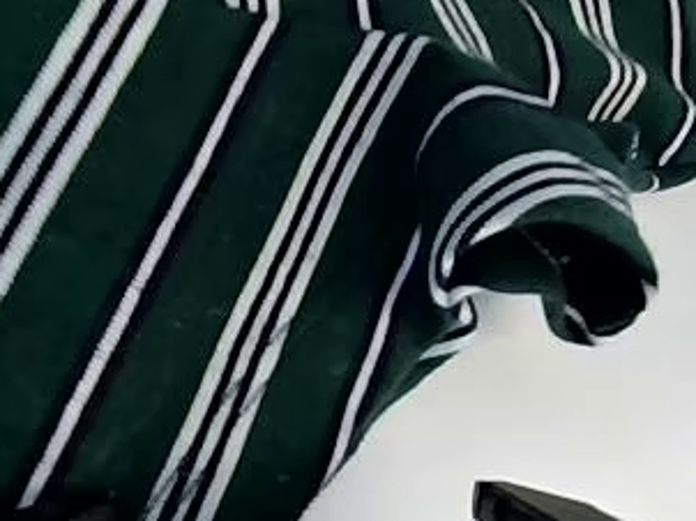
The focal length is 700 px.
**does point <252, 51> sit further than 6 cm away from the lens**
Yes.

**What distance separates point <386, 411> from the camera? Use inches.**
Roughly 4.6 in.

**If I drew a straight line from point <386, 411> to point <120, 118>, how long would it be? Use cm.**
Roughly 6.2 cm.

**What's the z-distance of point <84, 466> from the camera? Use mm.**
Roughly 93 mm.

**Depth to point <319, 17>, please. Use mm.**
Roughly 137 mm.

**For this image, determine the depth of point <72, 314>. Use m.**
Roughly 0.099 m.

